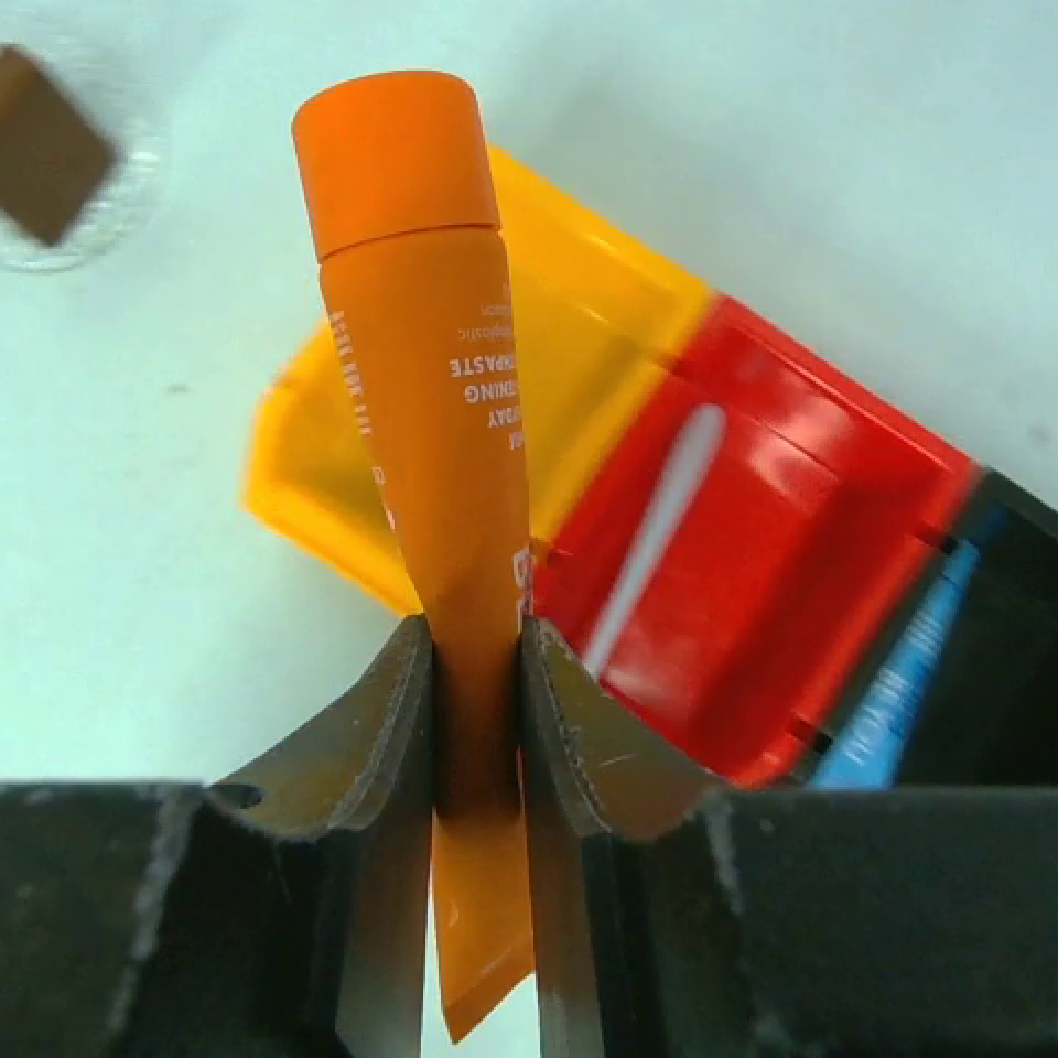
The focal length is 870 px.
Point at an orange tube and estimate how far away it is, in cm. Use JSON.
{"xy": [391, 144], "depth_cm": 11.7}
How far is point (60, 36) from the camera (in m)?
0.427
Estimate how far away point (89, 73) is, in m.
0.425
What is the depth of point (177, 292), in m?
0.418
